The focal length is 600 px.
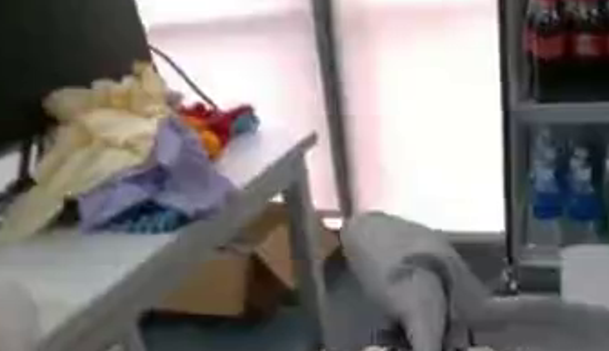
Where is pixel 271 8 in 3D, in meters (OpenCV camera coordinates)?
(-0.103, -0.569, 2.090)

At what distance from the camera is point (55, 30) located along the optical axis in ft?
3.07

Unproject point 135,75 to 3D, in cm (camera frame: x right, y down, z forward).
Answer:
(-25.3, -15.2, 96.0)

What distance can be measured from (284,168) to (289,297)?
1.13 m

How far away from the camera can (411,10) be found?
1904 mm

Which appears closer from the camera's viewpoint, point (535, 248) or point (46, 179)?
point (46, 179)

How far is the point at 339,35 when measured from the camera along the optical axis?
79.52 inches

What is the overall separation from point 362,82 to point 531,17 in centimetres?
88.7

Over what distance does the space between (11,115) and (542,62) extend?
37.69 inches

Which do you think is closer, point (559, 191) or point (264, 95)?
point (559, 191)

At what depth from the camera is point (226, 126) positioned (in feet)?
3.56

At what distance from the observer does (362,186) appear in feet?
7.14

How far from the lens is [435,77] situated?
1.95 meters

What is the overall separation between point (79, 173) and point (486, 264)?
1.51 meters

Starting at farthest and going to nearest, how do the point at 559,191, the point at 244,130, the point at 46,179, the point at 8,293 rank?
the point at 559,191
the point at 244,130
the point at 46,179
the point at 8,293

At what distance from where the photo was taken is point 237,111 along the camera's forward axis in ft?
3.68

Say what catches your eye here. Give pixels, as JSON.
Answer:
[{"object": "T-shirt", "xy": [411, 277]}]

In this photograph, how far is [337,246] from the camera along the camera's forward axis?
2.14 meters
